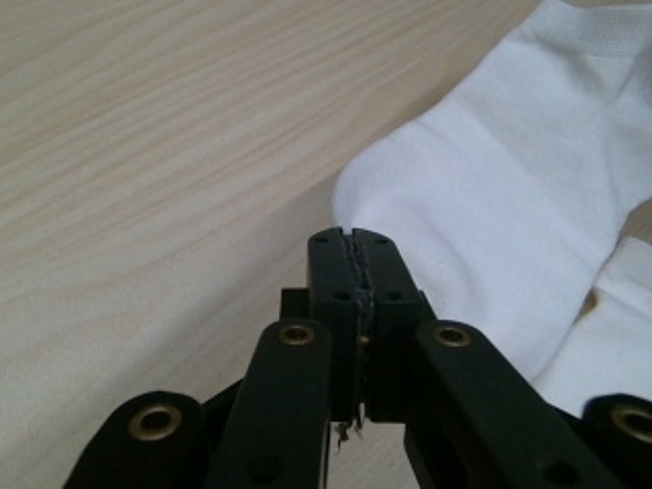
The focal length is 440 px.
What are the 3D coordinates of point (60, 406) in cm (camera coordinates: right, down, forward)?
(-7.7, 4.7, 12.5)

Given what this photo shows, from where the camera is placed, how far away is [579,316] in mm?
171

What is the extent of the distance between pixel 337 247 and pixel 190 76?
141 mm

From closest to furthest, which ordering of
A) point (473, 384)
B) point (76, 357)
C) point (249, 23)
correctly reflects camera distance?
point (473, 384)
point (76, 357)
point (249, 23)

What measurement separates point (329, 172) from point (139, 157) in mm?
76

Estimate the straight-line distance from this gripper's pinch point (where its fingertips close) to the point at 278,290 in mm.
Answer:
48

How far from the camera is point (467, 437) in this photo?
5.5 cm

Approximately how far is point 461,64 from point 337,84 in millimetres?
75

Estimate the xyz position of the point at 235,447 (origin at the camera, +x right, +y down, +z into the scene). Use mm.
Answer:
(-10, 23, 50)

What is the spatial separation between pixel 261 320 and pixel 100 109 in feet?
0.364

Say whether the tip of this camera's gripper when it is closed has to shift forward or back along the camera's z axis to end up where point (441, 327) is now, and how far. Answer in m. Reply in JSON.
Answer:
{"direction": "back", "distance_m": 0.041}

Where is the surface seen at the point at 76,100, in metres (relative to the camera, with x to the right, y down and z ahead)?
(-0.102, -0.059, 0.176)

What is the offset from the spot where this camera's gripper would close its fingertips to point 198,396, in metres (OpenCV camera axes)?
(-0.045, 0.039, 0.020)

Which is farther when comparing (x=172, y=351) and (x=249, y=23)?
(x=249, y=23)

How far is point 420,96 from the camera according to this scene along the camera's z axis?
21.9 centimetres

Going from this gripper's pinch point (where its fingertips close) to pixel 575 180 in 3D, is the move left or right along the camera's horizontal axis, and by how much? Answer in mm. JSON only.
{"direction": "right", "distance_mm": 86}

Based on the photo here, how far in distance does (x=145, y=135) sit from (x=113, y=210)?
0.037 m

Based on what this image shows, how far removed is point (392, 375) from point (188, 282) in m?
0.094

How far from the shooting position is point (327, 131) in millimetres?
196

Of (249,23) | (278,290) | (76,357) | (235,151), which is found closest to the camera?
(76,357)

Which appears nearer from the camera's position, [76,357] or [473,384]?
[473,384]

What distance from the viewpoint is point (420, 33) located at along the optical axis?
0.244m

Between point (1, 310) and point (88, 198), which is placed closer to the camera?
point (1, 310)

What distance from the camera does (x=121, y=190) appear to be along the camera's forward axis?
0.161m

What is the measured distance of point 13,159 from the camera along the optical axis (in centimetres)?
15.8

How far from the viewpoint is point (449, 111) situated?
0.165 metres

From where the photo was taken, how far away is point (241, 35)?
0.704 feet
